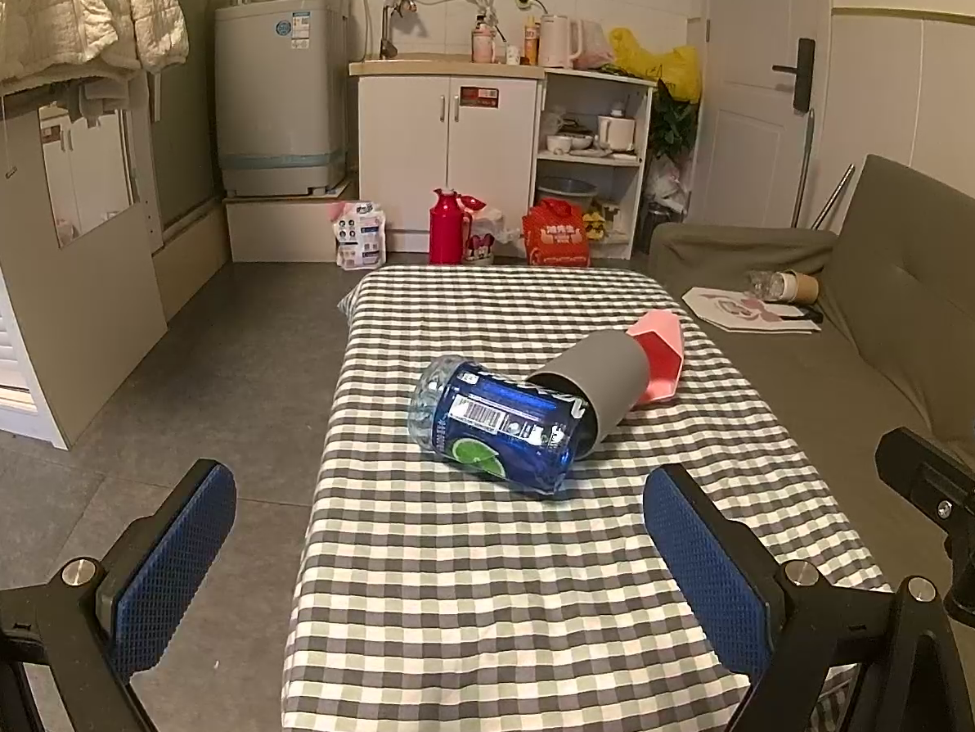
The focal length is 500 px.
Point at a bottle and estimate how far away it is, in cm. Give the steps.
Pixel: (486, 422)
Endpoints: (412, 395), (577, 453)
Span in pixels = sqrt((577 - 412)**2 + (453 - 395)**2) = 175 px
Real span ~ 11.7 cm
Depth = focal length * real span / span in pixels = 500 * 11.7 / 175 = 33.4 cm
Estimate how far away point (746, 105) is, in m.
1.602
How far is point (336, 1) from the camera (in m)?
1.699
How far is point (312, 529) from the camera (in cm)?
30.0
